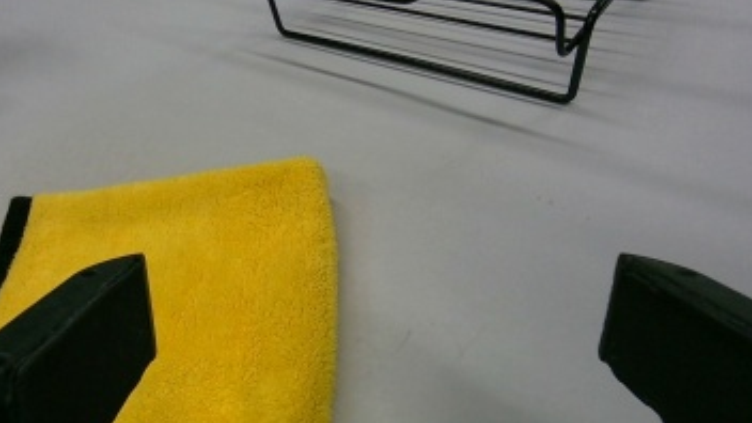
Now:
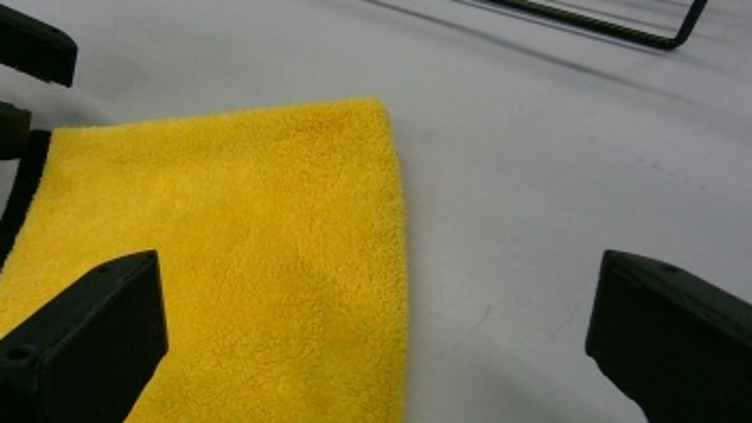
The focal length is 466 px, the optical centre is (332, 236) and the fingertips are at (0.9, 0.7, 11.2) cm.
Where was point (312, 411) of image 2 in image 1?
out of view
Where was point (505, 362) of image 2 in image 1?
[421, 377]
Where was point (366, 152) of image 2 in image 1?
[302, 203]
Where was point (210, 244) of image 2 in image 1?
[168, 289]
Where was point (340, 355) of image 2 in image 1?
[273, 377]
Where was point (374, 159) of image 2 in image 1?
[309, 208]
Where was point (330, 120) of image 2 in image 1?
[271, 177]
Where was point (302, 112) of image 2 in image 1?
[248, 171]
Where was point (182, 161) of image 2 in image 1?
[147, 218]
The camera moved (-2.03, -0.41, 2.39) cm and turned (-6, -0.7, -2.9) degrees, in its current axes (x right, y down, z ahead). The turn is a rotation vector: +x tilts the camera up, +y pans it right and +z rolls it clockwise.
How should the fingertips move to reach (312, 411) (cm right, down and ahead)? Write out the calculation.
Match in image 1: out of view, so can't triangulate
Depth ≈ 12.1 cm
Right of the camera = (x − centre x) × depth / focal length = (312 − 332) × 12.1 / 466 = -0.5 cm
Down from the camera = (y − centre y) × depth / focal length = (411 − 236) × 12.1 / 466 = 4.5 cm
From the fingertips = (right, down, depth) − fingertips = (-0.5, 4.5, 12.1) − (0.9, 0.7, 11.2) = (-1.4, 3.8, 0.9) cm
Is that point where the fingertips would close? no
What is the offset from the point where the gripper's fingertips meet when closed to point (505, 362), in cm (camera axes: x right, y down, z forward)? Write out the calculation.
Match in image 1: (421, 377)
Lens distortion: small
Without the rotation = (421, 377) rotated by (6, 0.7, 2.9) degrees = (419, 330)
Shift in x = 419 − 505 = -86 px
Pixels from centre = 419 − 332 = 87 px
Depth = (focal length × move right − pixels from centre × move ahead) / shift = (466 × (-2.03) − 87 × 2.39) / (-86) = (-945.98 − 207.93) / (-86) = -1153.91 / (-86) = 13.4 cm
Right of the camera = (x − centre x) × depth / focal length = (505 − 332) × 13.4 / 466 = 5.0 cm
Down from the camera = (y − centre y) × depth / focal length = (362 − 236) × 13.4 / 466 = 3.6 cm
From the fingertips = (right, down, depth) − fingertips = (5.0, 3.6, 13.4) − (0.9, 0.7, 11.2) = (4.1, 2.9, 2.2) cm
Is that point where the fingertips would close? no
